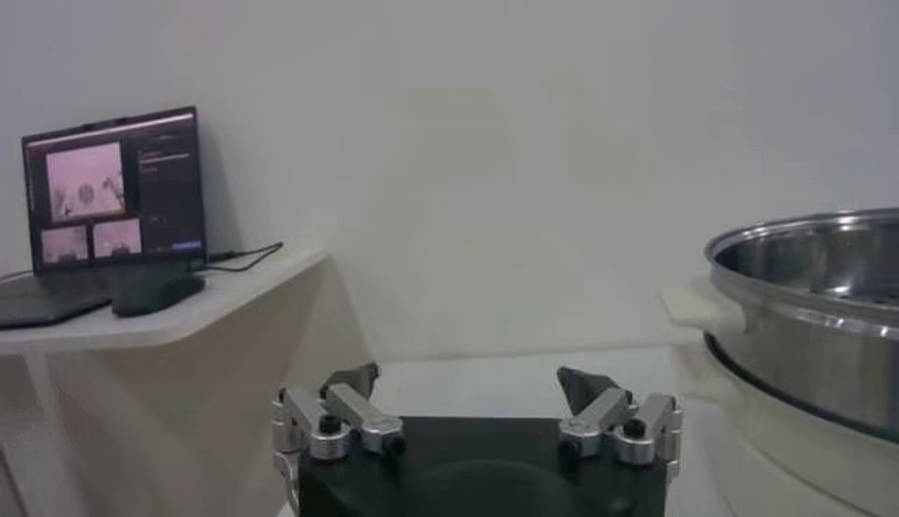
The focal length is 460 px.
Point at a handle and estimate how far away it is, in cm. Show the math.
Pixel: (700, 309)
Edges: (661, 293), (745, 316)
Span in pixels = √((745 − 661)² + (316 − 293)²) = 87 px
Physical span ≈ 6.7 cm
Depth = focal length × physical span / span in pixels = 460 × 6.7 / 87 = 35.4 cm
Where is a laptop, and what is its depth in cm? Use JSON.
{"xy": [114, 193], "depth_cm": 75.6}
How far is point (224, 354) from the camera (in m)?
0.84
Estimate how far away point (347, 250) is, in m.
0.76
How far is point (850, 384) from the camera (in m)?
0.25
